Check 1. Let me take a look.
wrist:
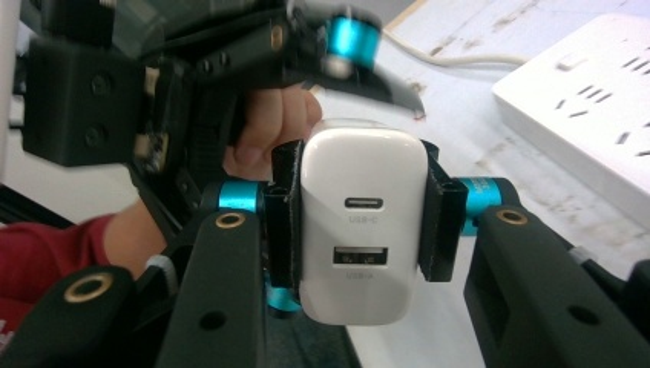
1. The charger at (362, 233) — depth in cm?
9.4 cm.
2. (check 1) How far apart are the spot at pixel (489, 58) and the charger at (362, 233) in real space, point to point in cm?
26.8 cm.
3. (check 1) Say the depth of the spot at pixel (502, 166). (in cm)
22.5 cm.
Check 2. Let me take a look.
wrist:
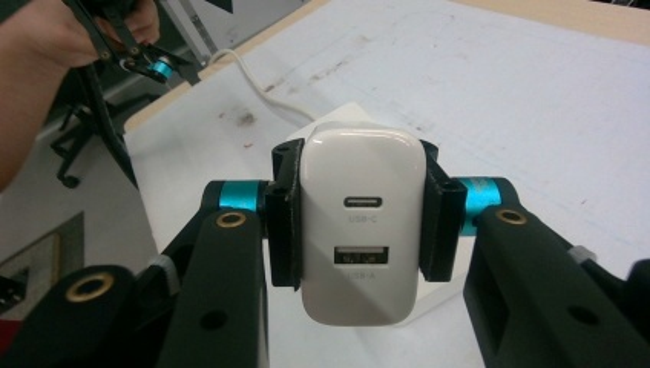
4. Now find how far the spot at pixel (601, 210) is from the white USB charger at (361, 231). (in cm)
23.9 cm.
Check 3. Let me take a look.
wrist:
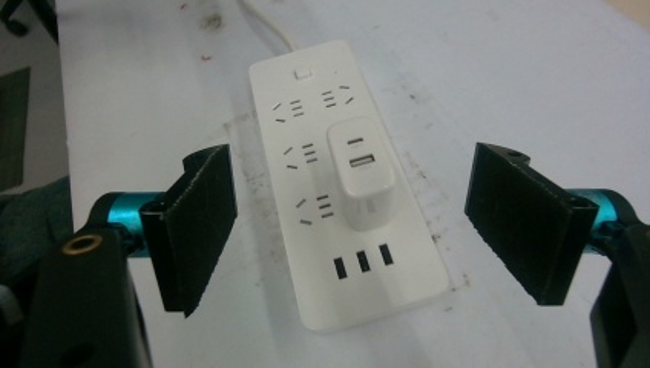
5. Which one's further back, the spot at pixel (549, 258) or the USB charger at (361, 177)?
The USB charger at (361, 177).
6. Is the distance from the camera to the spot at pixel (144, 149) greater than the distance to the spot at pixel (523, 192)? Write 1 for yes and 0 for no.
1
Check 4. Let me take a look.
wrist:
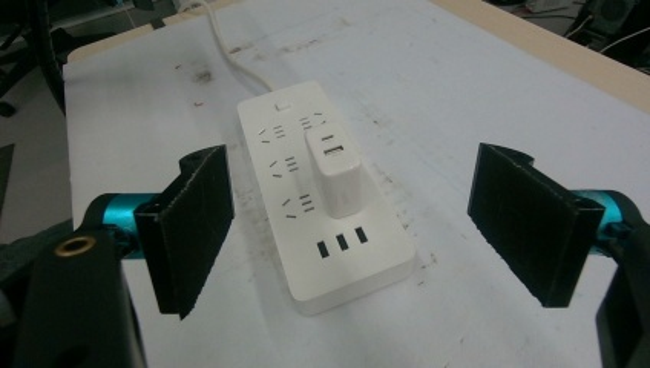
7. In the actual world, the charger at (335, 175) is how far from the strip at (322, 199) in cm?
3.9 cm.
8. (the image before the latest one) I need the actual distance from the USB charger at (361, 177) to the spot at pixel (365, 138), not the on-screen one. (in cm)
2.2 cm.
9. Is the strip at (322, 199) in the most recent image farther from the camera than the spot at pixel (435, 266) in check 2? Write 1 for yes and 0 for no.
1
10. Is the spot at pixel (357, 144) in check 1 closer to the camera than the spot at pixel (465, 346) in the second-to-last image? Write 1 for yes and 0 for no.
1
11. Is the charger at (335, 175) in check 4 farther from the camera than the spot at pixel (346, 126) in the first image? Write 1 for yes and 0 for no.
1
